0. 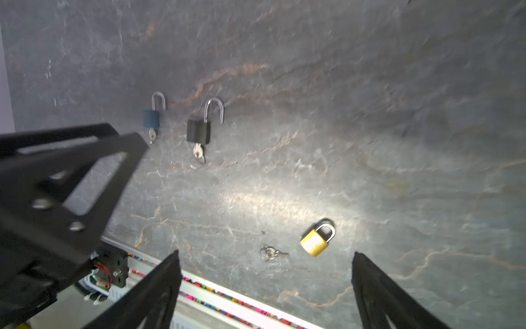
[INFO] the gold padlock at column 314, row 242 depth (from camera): 218 millimeters
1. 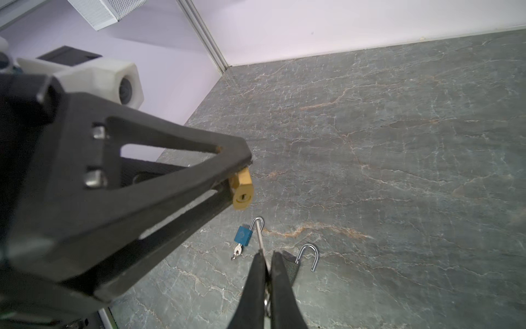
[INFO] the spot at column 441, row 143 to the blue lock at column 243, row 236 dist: 326 millimeters
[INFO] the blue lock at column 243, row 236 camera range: 308 millimeters
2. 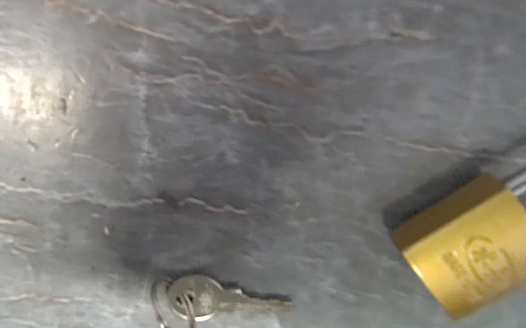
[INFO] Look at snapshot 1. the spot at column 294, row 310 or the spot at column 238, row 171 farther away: the spot at column 238, row 171
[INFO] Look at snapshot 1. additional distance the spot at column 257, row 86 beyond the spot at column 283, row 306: 504 millimeters
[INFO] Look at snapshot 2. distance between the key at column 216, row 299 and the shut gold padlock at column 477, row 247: 59 millimeters
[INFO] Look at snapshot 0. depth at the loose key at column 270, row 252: 251 millimeters
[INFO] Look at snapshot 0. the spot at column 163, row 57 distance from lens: 264 millimeters
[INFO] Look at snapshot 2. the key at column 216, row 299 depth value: 119 millimeters
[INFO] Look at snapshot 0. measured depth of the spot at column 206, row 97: 250 millimeters
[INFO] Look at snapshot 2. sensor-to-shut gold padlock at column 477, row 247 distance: 110 millimeters
